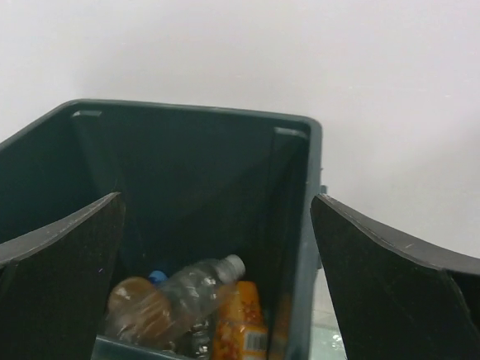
fingertip-to-orange bottle at pixel [238, 315] lateral offset (centimeters; count left as positive): -2.5
the orange bottle at pixel [238, 315] distance to camera (centimeters): 40.5
